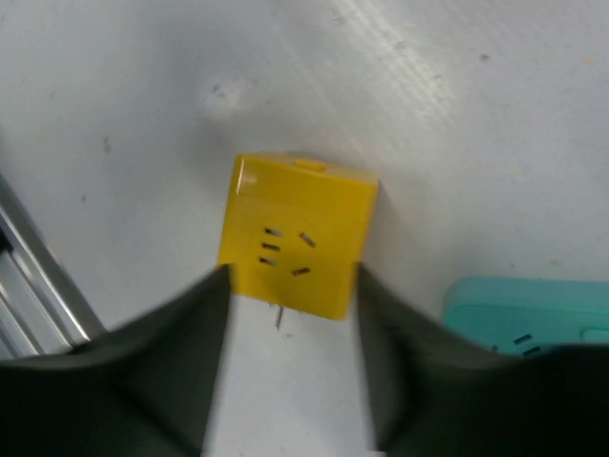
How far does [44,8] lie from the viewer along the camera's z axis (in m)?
0.26

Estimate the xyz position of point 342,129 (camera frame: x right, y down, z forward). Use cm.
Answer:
(2.0, -5.2, 21.5)

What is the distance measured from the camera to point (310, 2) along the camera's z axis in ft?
0.69

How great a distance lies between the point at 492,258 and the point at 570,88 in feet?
0.28

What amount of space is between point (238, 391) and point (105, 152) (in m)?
0.17

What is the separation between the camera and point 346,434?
0.24 m

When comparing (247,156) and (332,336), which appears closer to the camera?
(247,156)

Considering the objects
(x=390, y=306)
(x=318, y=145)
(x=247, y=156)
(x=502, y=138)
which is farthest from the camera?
(x=318, y=145)

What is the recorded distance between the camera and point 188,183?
0.810 ft

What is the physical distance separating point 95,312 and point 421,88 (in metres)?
0.25

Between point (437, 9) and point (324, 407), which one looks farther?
point (324, 407)

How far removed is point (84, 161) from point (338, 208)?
7.75 inches

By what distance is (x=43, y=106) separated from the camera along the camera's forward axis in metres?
0.27

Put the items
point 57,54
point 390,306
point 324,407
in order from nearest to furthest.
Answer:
point 390,306, point 324,407, point 57,54

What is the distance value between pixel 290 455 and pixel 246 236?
6.38 inches

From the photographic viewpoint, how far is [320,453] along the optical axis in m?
0.25

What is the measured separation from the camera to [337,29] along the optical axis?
209 millimetres

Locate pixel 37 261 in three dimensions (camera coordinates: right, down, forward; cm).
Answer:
(-18.9, 2.4, 29.0)

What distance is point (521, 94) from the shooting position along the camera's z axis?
0.619ft

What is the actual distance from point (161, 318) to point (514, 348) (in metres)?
0.15

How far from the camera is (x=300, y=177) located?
158 millimetres

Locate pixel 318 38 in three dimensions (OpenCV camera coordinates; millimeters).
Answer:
(7, -100, 213)
